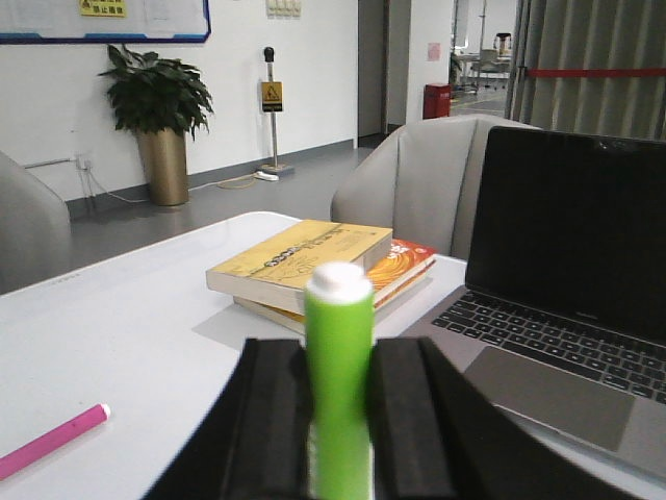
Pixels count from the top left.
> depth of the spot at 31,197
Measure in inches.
It's 41.2 inches away.
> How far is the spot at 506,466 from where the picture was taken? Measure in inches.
About 2.8 inches from the camera.
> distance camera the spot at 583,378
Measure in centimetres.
48.9 centimetres or so.
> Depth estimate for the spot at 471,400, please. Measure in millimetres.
Approximately 88 millimetres.
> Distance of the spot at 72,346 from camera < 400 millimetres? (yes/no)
No.
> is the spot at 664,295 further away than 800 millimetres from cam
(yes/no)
No.
